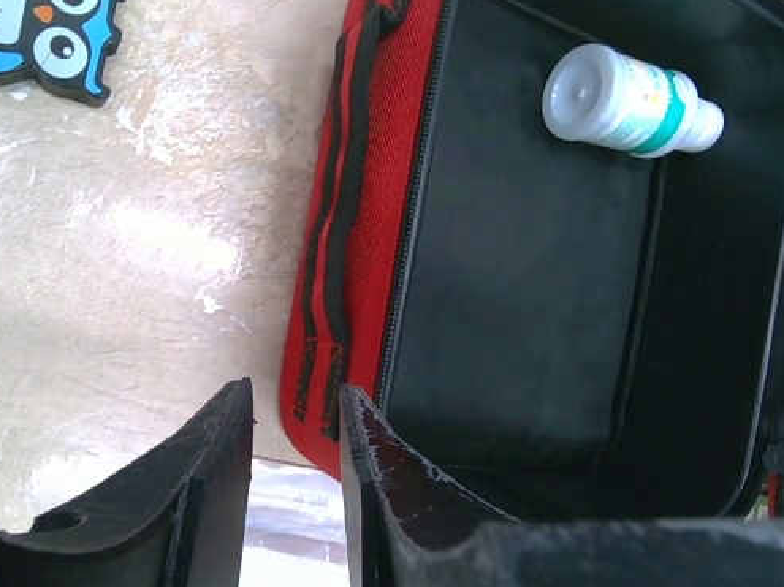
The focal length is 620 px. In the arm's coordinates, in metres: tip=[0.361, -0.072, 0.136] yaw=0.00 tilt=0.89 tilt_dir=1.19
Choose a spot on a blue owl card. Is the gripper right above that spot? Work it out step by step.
Blue owl card: pixel (21, 13)
Going straight down, the gripper lands at: (183, 338)
Gap right in the picture ≈ -0.060 m
Gap up in the picture ≈ 0.117 m
Picture right, in the arm's axes = (cos(yaw), sin(yaw)) = (cos(0.00), sin(0.00)) = (1.000, 0.000)
Picture up, in the arm's axes = (-sin(yaw), cos(yaw)) = (0.000, 1.000)
Move = gap right × picture right + gap up × picture up = -0.060 × (1.000, 0.000) + 0.117 × (0.000, 1.000) = (-0.060, 0.117) m
Target = tip + move = (0.361, -0.072) + (-0.060, 0.117) = (0.301, 0.045) m
Distance to move = √((-0.060)² + 0.117²) = 0.131 m
Lined up (within 0.02 m)? 0.131 ≥ 0.02, so no
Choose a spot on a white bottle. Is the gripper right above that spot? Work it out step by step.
White bottle: pixel (612, 100)
Going straight down, the gripper lands at: (183, 338)
Gap right in the picture ≈ 0.191 m
Gap up in the picture ≈ 0.111 m
Picture right, in the arm's axes = (cos(yaw), sin(yaw)) = (cos(0.00), sin(0.00)) = (1.000, 0.000)
Picture up, in the arm's axes = (-sin(yaw), cos(yaw)) = (0.000, 1.000)
Move = gap right × picture right + gap up × picture up = 0.191 × (1.000, 0.000) + 0.111 × (0.000, 1.000) = (0.191, 0.111) m
Target = tip + move = (0.361, -0.072) + (0.191, 0.111) = (0.552, 0.039) m
Distance to move = √(0.191² + 0.111²) = 0.221 m
Lined up (within 0.02 m)? 0.221 ≥ 0.02, so no
